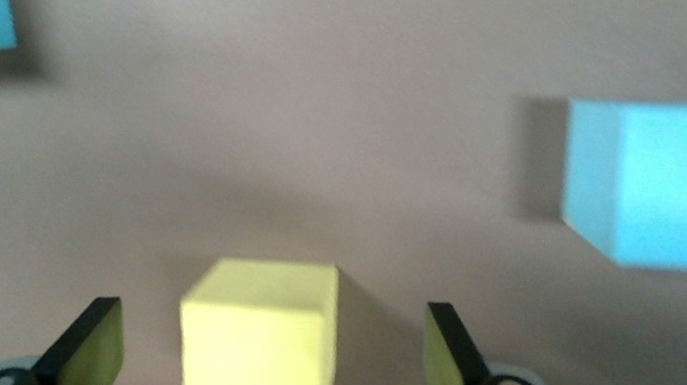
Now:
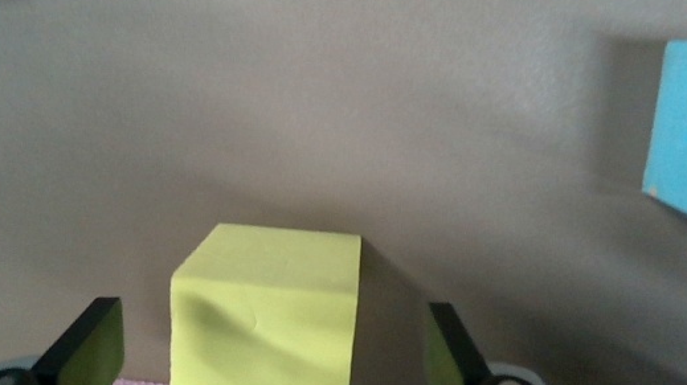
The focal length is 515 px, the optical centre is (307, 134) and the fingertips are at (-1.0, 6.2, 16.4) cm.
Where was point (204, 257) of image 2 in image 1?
[208, 286]
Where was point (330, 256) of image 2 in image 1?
[310, 282]
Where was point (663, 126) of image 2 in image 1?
[572, 168]
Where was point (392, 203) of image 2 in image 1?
[360, 237]
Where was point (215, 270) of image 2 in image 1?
[216, 298]
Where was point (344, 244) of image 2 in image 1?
[322, 272]
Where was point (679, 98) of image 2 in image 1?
[579, 147]
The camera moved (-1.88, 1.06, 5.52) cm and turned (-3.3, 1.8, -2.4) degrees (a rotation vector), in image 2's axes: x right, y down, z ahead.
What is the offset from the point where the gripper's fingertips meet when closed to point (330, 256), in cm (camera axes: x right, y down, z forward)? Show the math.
In image 1: (310, 282)
Lens distortion: small
Corrected for the turn = (310, 282) rotated by (3.3, -1.8, 2.4) degrees = (288, 250)
Disparity in x = 288 - 330 = -42 px
Pixels from centre = 288 - 307 = -19 px
Depth = (focal length * move right - pixels from centre * move ahead) / disparity = (515 * (-1.88) - (-19) * 5.52) / (-42) = (-968.2 - (-104.88)) / (-42) = -863.32 / (-42) = 20.6 cm
Right of the camera = (x - centre x) * depth / focal length = (330 - 307) * 20.6 / 515 = 0.9 cm
Down from the camera = (y - centre y) * depth / focal length = (256 - 134) * 20.6 / 515 = 4.9 cm
Offset = (right, down, depth) - fingertips = (0.9, 4.9, 20.6) - (-1.0, 6.2, 16.4) = (1.9, -1.3, 4.2) cm
Would the fingertips close on that exact spot? no
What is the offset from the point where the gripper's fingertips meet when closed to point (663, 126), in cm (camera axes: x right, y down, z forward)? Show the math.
In image 1: (572, 168)
Lens distortion: small
Corrected for the turn = (572, 168) rotated by (3.3, -1.8, 2.4) degrees = (550, 149)
Disparity in x = 550 - 663 = -113 px
Pixels from centre = 550 - 307 = 243 px
Depth = (focal length * move right - pixels from centre * move ahead) / disparity = (515 * (-1.88) - 243 * 5.52) / (-113) = (-968.2 - 1341.36) / (-113) = -2309.56 / (-113) = 20.4 cm
Right of the camera ≈ 14.3 cm
Down from the camera ≈ -0.3 cm
Offset = (right, down, depth) - fingertips = (14.3, -0.3, 20.4) - (-1.0, 6.2, 16.4) = (15.3, -6.5, 4.0) cm
Would the fingertips close on that exact spot? no
